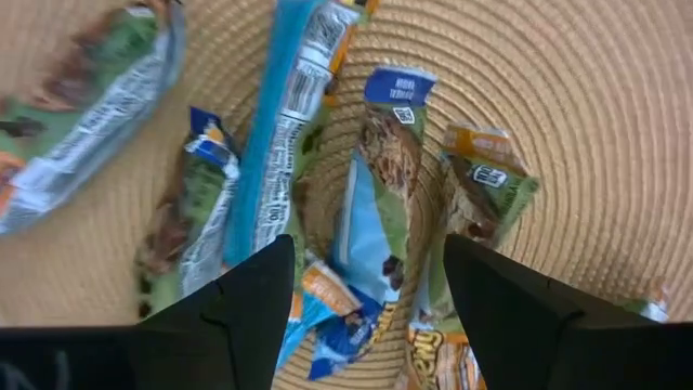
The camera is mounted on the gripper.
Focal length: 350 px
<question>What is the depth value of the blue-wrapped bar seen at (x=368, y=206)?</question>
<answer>13.4 centimeters</answer>
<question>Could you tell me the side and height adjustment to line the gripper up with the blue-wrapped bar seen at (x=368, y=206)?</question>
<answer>0.2 centimeters to the left and 0.4 centimeters up</answer>
